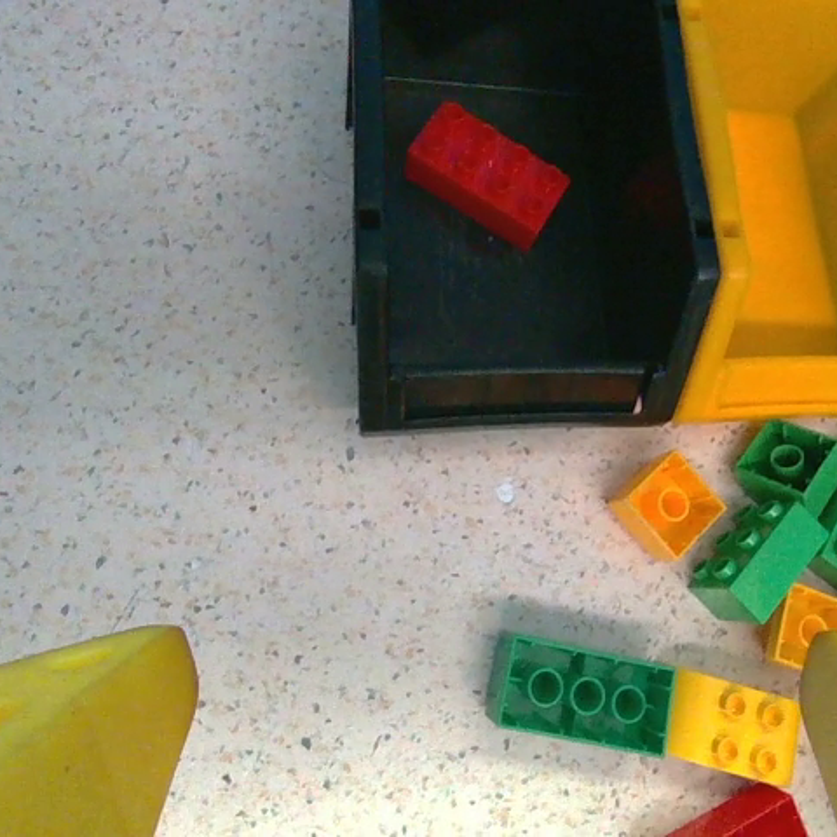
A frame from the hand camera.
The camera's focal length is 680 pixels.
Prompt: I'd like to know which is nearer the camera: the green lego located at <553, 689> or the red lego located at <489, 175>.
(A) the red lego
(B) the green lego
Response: B

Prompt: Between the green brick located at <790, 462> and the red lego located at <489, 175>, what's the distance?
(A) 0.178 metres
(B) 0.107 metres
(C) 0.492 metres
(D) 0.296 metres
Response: A

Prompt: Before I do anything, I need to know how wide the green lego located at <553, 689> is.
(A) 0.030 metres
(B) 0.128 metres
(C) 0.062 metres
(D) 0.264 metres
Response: A

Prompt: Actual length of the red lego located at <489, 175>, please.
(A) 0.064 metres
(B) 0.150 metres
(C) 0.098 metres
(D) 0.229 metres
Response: A

